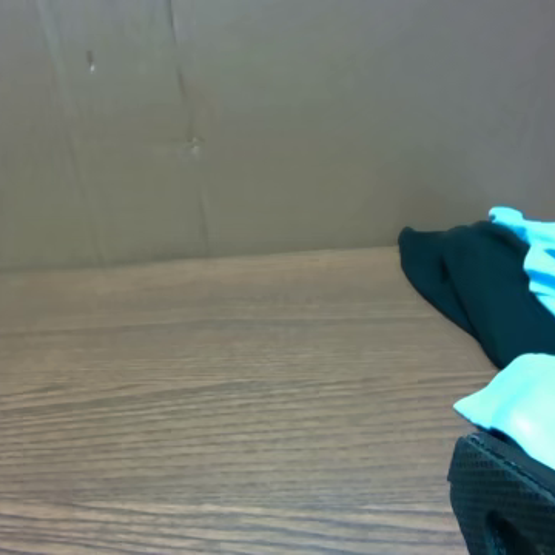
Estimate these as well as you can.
1. How far off is the black cloth near column 461, row 262 from the hand's fingertips? Report lengths in inches.
Roughly 17.7 in.
